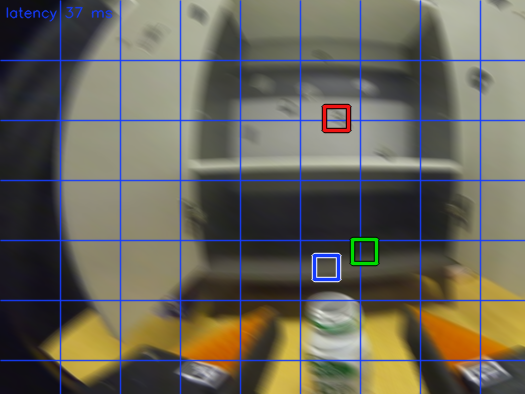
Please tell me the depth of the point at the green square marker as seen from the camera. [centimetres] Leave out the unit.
44.9
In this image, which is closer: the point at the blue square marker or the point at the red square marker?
point at the blue square marker
